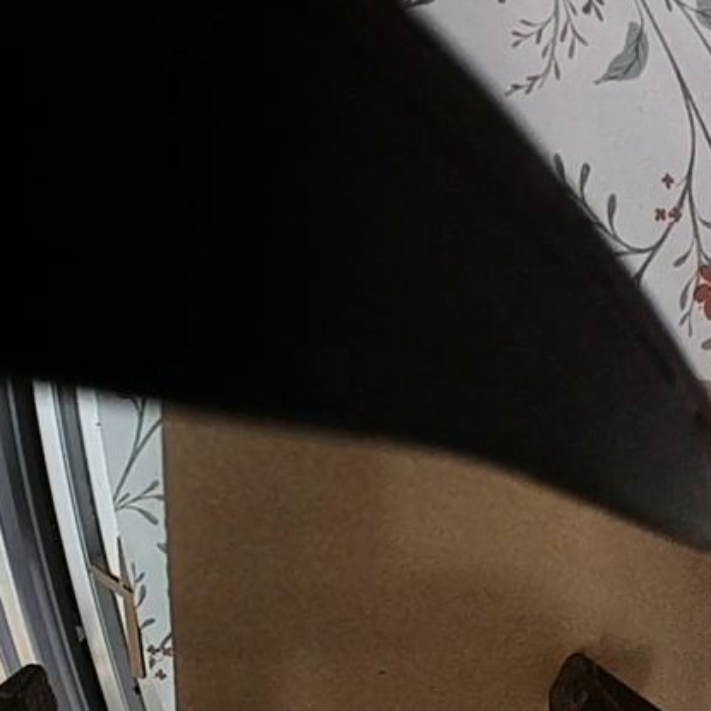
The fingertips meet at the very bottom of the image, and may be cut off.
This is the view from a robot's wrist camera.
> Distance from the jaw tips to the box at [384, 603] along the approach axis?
9 mm.
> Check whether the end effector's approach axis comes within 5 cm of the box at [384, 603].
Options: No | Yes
Yes
